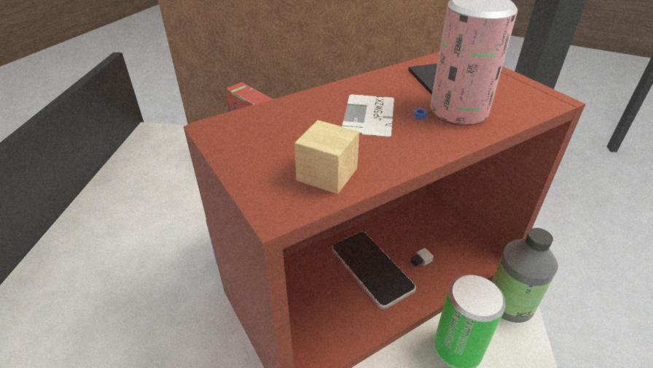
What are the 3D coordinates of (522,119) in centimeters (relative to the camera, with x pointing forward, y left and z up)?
(48.4, -22.1, 7.3)

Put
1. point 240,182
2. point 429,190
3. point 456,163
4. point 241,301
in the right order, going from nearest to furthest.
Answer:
point 240,182
point 456,163
point 241,301
point 429,190

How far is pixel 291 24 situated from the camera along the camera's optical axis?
1.116 meters

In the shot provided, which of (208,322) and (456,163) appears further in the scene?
(208,322)

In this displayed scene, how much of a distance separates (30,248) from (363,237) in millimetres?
563

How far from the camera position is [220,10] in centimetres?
111.6

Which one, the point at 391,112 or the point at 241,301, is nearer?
the point at 391,112

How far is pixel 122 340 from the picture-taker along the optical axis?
599 millimetres

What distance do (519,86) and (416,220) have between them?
0.975ft

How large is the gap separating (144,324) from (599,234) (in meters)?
2.026

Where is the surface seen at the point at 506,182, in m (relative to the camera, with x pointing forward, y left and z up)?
(0.635, -0.266, 0.002)

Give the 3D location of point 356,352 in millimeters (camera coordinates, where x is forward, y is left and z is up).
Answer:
(569, -39, -222)

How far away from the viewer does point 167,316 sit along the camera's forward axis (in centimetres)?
62.9

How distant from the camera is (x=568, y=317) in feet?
5.366

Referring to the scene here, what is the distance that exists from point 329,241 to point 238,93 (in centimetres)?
30.6

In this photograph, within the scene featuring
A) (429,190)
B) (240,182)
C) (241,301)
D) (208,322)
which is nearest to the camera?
(240,182)

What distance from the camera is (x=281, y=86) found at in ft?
4.047

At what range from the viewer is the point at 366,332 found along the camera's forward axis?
23.26 inches

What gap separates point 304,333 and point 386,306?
12.3 centimetres

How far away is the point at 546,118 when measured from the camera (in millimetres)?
486

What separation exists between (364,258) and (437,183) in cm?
20.5

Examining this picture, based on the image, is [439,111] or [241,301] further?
[241,301]

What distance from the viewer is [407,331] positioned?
60.3 cm
